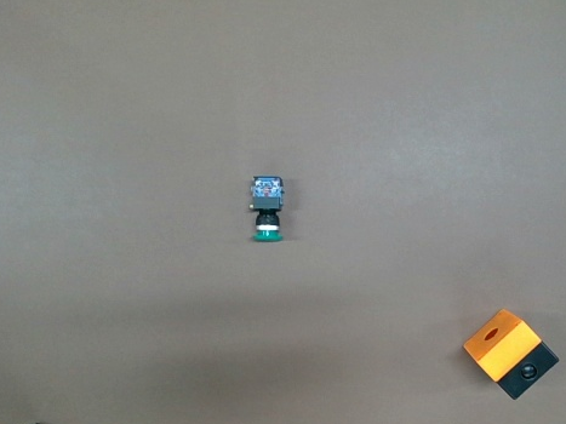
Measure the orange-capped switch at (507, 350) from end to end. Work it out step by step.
Actual size ≈ 8.7 cm
Opposite edges: (485, 325), (535, 380)
Size in pixels = √((535 − 485)² + (380 − 325)²) = 74 px
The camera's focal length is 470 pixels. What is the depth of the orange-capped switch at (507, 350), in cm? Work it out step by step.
Depth = focal length × actual size ÷ size in pixels = 470 × 8.7 ÷ 74 = 55.3 cm
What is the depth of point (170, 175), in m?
0.59
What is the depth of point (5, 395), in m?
0.63
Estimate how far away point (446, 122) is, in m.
0.58
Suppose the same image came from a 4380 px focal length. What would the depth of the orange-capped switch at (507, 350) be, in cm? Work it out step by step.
Depth = focal length × actual size ÷ size in pixels = 4380 × 8.7 ÷ 74 = 514.9 cm
